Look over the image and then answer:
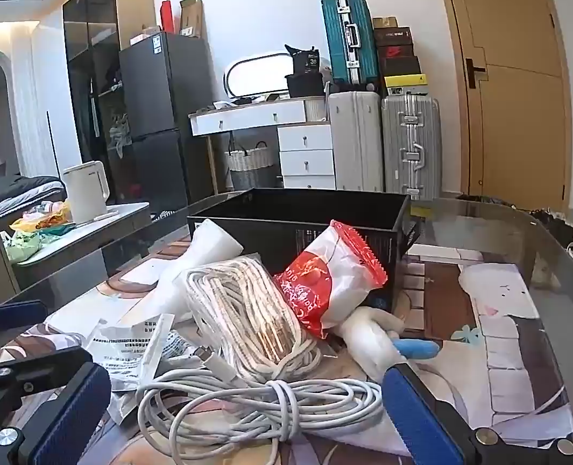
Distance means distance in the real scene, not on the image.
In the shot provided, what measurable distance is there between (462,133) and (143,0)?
283.3 centimetres

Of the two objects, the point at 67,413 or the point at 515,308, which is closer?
the point at 67,413

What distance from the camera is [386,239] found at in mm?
211

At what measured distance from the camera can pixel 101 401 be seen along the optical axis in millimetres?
85

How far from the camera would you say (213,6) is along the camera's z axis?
89.36 inches

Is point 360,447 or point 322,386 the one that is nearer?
point 360,447

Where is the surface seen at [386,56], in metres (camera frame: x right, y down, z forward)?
(0.637, -1.094, 1.771)

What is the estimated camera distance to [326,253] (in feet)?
0.656

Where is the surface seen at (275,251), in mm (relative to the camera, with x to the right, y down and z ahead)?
(-8, 14, 246)

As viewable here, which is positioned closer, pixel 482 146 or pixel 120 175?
pixel 482 146

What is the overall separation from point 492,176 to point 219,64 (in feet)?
7.418

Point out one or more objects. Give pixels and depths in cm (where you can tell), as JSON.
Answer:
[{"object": "coiled white cable", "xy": [258, 408]}, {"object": "red-and-white packet", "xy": [325, 279], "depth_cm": 19.4}, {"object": "illustrated mat", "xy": [500, 360], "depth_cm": 18.0}]

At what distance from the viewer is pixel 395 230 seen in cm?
20.9

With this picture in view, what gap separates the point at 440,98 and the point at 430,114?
0.544m

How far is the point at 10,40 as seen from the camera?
222.3 centimetres

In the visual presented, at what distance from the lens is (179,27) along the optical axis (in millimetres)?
2340

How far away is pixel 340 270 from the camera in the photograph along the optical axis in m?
0.189

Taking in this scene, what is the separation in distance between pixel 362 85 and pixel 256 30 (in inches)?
41.70
